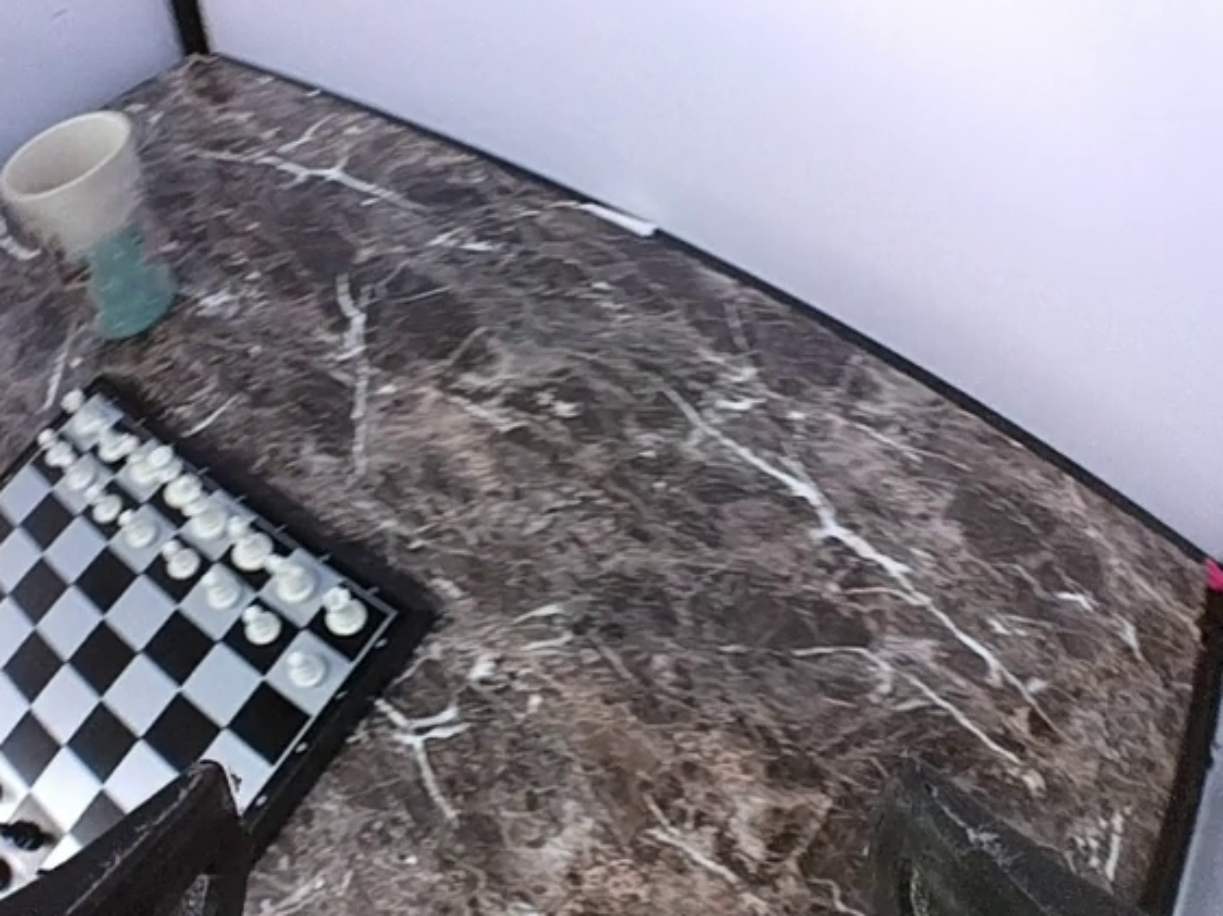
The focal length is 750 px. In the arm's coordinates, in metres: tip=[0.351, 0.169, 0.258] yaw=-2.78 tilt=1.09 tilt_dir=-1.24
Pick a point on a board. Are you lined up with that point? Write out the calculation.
Board: pixel (347, 684)
Going straight down, the gripper lands at: (524, 886)
Offset right in the picture ~ -0.085 m
Offset up in the picture ~ 0.089 m
Picture right, in the arm's axes = (cos(yaw), sin(yaw)) = (cos(-2.78), sin(-2.78)) = (-0.935, -0.354)
Picture up, in the arm's axes = (-sin(yaw), cos(yaw)) = (0.354, -0.935)
Move = offset right * picture right + offset up * picture up = -0.085 * (-0.935, -0.354) + 0.089 * (0.354, -0.935) = (0.111, -0.053) m
Target = tip + move = (0.351, 0.169) + (0.111, -0.053) = (0.462, 0.116) m
Distance to move = sqrt(0.111**2 + (-0.053)**2) = 0.123 m
Lined up (within 0.02 m)? 0.123 >= 0.02, so no
